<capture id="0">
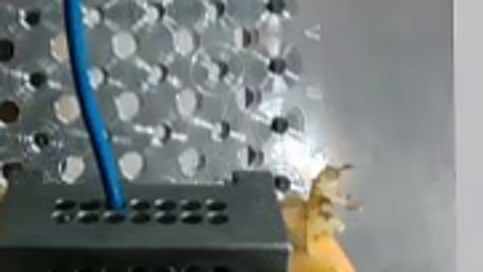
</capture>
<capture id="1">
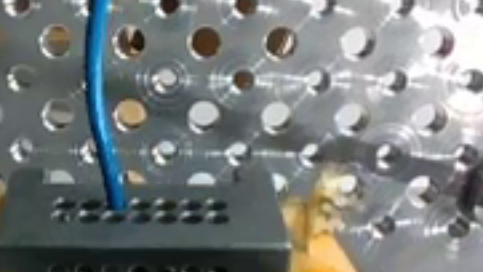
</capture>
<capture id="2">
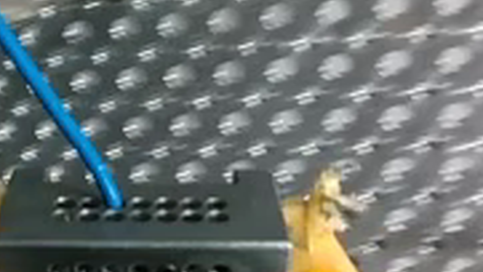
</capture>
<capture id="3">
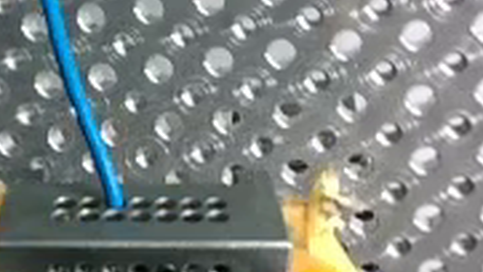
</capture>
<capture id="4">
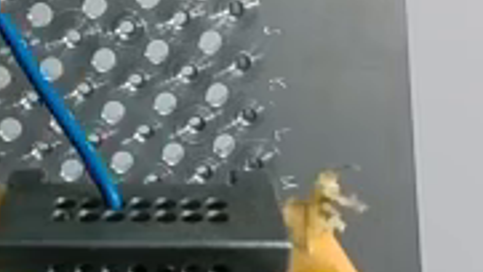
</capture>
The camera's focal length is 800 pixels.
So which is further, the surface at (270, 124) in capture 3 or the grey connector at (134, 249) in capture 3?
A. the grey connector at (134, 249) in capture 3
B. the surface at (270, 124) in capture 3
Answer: B
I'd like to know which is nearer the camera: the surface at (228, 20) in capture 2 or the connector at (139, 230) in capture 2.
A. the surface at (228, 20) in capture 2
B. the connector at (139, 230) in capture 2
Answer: B
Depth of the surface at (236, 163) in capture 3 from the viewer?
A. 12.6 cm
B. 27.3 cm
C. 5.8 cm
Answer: B
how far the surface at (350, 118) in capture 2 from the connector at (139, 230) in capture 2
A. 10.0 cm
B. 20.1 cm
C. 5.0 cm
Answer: B
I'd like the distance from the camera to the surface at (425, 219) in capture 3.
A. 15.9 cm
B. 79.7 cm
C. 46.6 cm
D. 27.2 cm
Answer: D
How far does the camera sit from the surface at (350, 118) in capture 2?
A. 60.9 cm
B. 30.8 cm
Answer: B
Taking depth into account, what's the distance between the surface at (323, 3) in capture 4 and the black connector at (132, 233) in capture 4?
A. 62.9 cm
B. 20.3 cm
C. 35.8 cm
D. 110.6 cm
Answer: B
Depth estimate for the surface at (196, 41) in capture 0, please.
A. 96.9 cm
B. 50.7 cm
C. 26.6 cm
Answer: C
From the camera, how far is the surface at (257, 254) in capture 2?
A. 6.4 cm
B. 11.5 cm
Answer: B
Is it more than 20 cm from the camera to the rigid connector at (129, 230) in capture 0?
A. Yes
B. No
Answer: B
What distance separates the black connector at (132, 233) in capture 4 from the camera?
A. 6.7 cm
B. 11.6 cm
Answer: B
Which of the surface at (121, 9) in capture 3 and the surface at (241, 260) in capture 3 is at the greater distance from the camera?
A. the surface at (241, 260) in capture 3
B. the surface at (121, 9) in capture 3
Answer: B
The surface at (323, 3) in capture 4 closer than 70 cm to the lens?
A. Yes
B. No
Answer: A
